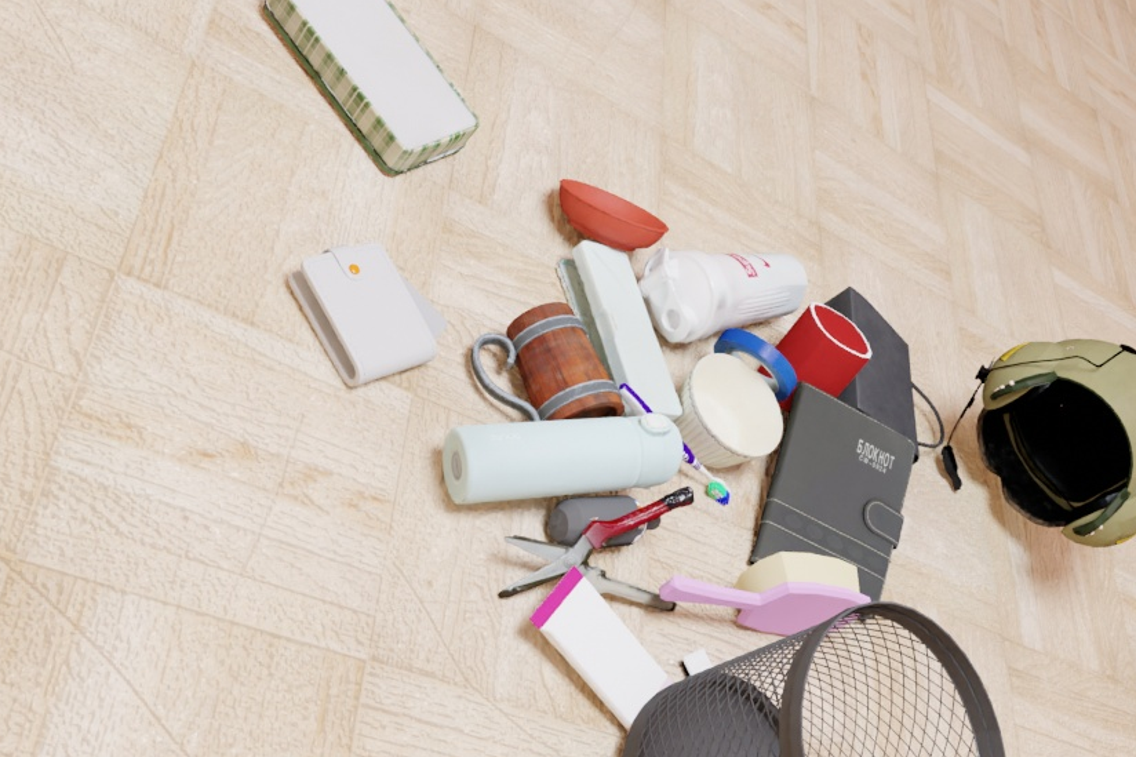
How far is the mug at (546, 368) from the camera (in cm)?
114.6
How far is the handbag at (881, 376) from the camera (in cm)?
147.8
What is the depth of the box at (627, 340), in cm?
125.1
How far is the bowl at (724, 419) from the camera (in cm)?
127.1
